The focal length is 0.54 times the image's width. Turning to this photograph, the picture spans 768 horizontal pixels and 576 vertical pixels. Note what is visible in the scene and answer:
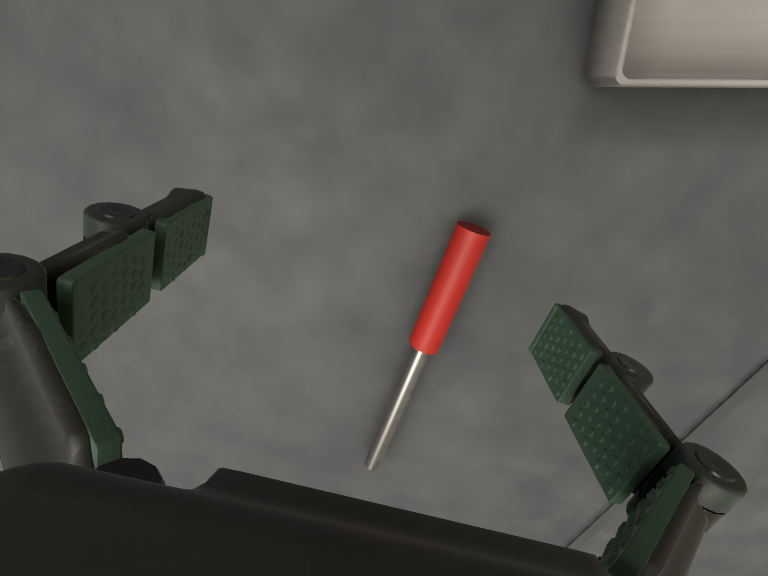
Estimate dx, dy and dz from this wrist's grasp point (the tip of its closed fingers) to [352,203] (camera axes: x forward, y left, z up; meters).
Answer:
(0.164, 0.024, 0.062)

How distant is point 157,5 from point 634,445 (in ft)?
1.184

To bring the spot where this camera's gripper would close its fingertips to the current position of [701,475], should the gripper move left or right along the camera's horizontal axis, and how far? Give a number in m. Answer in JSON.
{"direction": "right", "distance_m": 0.076}

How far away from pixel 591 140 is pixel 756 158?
0.393 ft

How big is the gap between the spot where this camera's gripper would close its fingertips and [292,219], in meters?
0.194

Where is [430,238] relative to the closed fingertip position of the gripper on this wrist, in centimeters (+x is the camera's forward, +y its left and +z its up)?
(17.3, -3.8, 3.6)

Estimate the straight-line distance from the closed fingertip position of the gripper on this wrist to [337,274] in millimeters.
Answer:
194

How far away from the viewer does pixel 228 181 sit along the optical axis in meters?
0.332

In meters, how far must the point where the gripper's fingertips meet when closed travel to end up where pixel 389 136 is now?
0.178

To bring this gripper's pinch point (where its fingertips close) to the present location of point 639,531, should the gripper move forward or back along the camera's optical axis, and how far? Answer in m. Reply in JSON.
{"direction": "back", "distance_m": 0.090}

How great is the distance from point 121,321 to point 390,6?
26.4cm

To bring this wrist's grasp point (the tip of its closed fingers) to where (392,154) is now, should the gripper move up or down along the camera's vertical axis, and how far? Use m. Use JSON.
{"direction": "up", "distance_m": 0.096}

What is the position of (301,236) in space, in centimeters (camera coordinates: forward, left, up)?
(34.8, 6.7, 4.2)

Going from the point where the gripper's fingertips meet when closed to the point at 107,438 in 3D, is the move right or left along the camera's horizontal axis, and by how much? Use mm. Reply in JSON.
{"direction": "left", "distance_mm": 41}

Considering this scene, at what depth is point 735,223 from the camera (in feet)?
1.075

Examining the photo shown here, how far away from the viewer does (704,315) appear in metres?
0.361

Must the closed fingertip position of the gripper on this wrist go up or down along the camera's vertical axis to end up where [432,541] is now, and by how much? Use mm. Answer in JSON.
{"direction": "down", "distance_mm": 34}

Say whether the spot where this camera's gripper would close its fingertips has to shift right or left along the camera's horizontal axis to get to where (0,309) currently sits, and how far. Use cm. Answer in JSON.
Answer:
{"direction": "left", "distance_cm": 7.4}

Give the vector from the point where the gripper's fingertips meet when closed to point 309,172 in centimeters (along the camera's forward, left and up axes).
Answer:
(15.6, 5.7, 8.4)

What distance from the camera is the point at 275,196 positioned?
1.100ft
